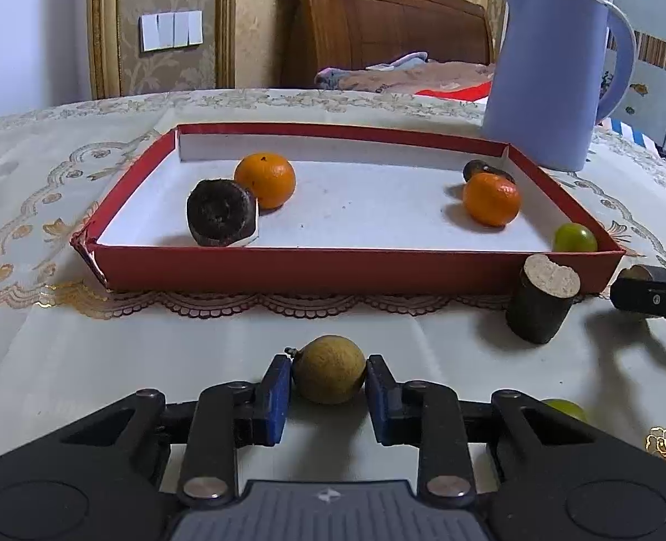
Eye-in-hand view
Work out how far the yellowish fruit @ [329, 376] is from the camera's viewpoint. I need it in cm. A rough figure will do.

14 cm

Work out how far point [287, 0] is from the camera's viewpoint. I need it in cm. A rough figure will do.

109 cm

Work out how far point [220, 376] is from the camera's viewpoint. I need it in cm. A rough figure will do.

17 cm

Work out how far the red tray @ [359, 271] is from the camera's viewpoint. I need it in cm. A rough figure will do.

20 cm

